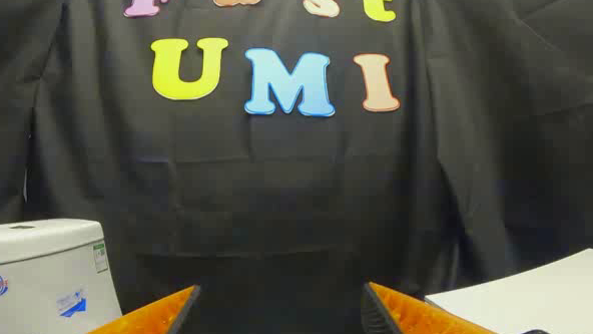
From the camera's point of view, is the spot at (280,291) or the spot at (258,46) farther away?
the spot at (258,46)
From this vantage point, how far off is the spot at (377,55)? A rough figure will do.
~129 centimeters
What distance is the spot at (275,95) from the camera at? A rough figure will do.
~119 centimeters
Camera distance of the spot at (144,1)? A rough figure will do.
~122 centimeters
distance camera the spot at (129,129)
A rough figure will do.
~109 centimeters
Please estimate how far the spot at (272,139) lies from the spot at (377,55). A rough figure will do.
~62 centimeters
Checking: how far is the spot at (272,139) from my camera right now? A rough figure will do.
~115 centimeters
